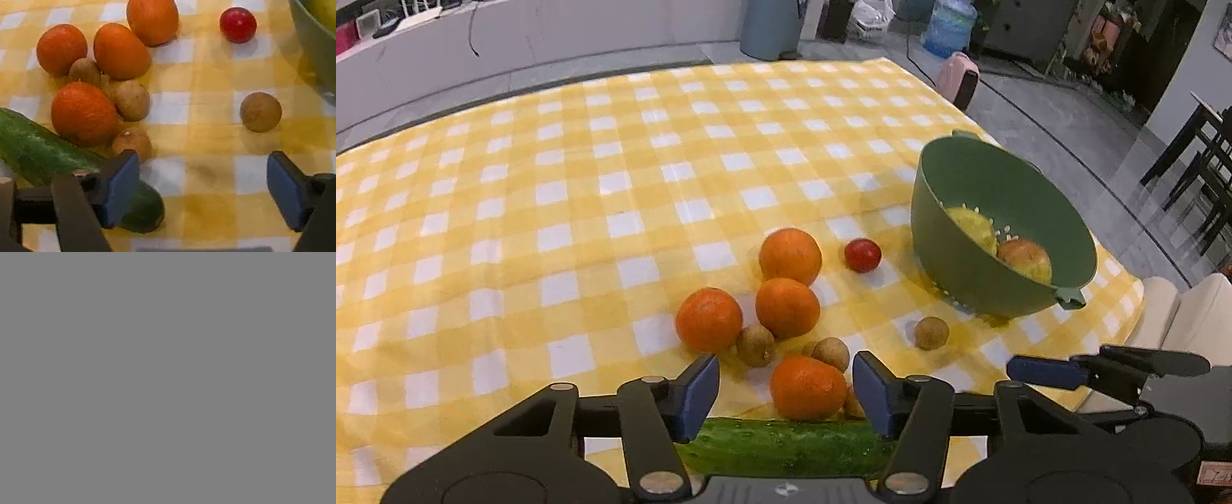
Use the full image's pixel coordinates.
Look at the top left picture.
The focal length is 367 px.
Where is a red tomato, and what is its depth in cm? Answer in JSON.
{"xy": [237, 25], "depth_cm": 29.0}
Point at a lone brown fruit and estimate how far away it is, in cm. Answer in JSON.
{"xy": [260, 112], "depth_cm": 23.5}
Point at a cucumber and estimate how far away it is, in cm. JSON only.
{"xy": [39, 148], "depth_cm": 21.1}
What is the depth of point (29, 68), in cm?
31.2
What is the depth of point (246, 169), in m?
0.227
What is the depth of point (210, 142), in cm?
24.4
